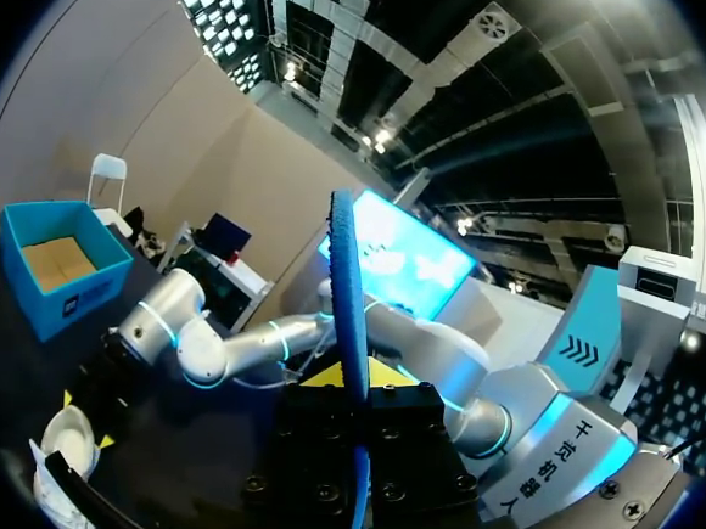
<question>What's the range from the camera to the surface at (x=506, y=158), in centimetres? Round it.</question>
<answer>about 445 cm</answer>
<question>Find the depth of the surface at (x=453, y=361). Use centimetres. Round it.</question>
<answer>about 30 cm</answer>
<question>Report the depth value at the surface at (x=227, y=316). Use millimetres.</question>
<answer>about 1685 mm</answer>
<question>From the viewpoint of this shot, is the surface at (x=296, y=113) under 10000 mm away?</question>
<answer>yes</answer>
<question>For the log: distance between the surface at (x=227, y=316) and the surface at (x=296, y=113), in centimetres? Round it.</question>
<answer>about 763 cm</answer>
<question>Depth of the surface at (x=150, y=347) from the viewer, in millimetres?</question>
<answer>about 317 mm</answer>
